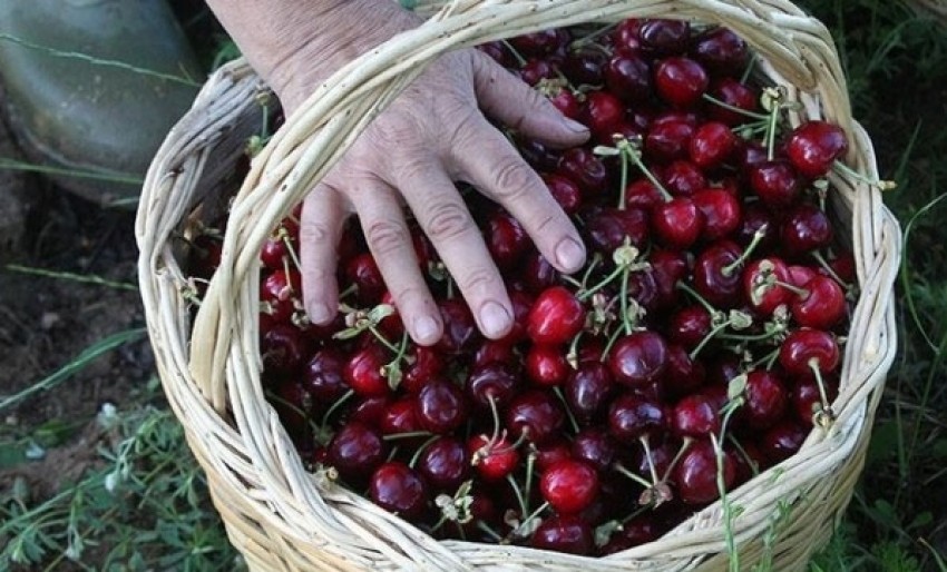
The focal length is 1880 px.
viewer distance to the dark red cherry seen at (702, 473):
74.3cm
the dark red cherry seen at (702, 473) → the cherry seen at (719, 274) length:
10.0cm
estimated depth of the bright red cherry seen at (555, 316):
77.4cm
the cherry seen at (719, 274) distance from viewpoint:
80.3cm
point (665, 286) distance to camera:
80.6cm
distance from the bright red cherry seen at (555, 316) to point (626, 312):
3.0cm
